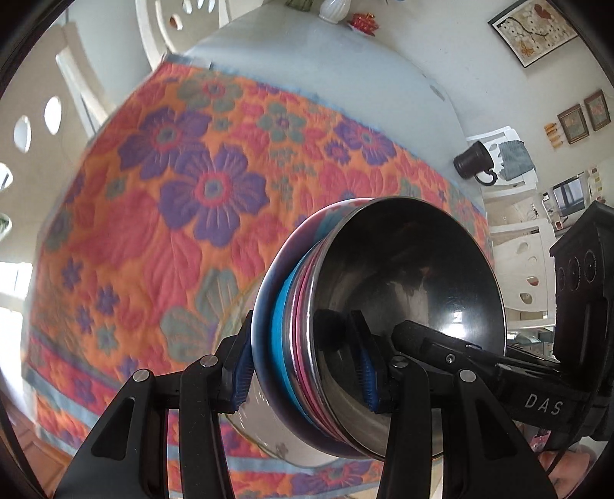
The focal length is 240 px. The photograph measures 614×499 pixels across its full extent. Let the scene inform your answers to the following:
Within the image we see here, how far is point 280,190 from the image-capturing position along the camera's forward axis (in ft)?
0.785

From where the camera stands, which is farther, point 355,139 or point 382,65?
point 382,65

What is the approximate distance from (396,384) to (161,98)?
349mm

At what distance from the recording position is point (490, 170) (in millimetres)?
385

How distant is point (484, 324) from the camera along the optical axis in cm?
11.1

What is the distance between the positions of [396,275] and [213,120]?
0.253 m

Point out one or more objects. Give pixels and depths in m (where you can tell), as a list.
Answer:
- steel bowl (415, 276): 0.131 m
- floral cloth (172, 200): 0.194 m
- small red dish (363, 21)

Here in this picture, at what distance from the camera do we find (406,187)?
321 mm

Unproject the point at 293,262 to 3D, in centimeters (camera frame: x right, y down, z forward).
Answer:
(-0.5, 0.2, 10.4)

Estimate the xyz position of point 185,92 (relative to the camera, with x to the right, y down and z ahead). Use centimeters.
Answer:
(-15.1, -21.3, 21.9)

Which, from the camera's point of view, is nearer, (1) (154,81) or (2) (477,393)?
(2) (477,393)

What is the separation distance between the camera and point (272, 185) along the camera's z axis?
0.776 feet

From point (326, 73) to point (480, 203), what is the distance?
45.1cm

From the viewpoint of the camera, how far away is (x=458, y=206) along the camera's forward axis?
1.247 ft

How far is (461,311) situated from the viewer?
0.407 ft

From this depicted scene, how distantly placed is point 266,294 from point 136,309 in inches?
5.65

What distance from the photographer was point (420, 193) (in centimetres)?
33.2

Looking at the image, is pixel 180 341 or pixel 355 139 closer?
pixel 180 341
